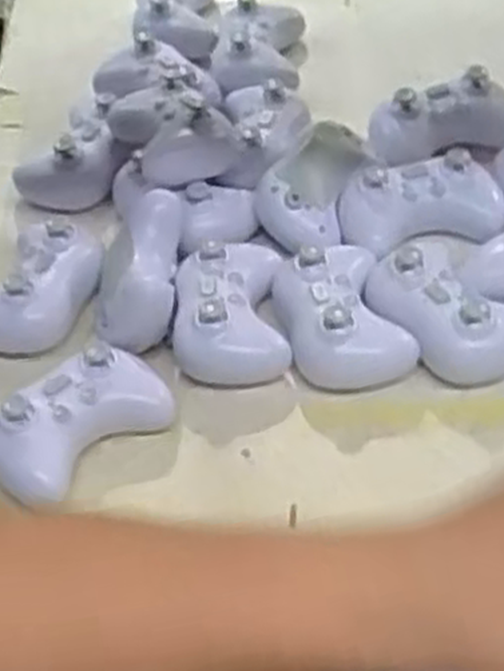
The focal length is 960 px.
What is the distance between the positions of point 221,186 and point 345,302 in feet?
0.525

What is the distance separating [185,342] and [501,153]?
0.288m

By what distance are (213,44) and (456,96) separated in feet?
0.745

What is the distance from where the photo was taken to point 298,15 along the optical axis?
87.3cm

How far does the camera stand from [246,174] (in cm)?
71.2

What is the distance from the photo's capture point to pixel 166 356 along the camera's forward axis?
2.086ft

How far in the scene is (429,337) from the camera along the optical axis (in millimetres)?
596

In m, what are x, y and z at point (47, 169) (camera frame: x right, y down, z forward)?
(-0.156, -0.126, 0.738)

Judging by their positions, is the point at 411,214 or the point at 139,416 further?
the point at 411,214

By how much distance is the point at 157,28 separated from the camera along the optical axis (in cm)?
87.0

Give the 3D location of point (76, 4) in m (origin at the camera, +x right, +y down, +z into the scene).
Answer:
(-0.183, -0.343, 1.020)

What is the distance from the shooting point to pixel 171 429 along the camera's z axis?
587mm

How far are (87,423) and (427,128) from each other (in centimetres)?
35.8

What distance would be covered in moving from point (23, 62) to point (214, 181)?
13.58 inches

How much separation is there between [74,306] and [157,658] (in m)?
0.412

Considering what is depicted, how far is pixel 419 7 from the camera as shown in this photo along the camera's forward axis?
92.8cm

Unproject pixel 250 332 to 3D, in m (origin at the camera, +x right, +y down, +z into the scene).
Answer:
(-0.001, -0.002, 0.598)

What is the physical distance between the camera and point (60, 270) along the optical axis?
649 millimetres

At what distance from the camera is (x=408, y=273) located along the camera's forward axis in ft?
2.013
